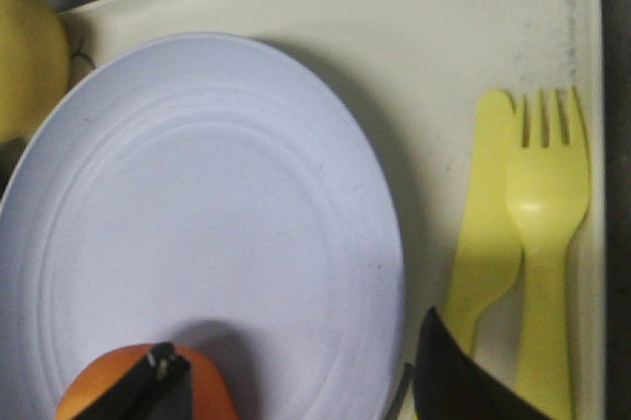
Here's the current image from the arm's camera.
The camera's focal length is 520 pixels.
* **sideways and up-down gripper shift to the tray @ <410, 60> (mm; positive means right and down):** (44, -62)
* **claw tip to the plate @ <198, 202> distance (mm):** 144
* **TCP approach offset of the tray @ <410, 60> (mm):** 119
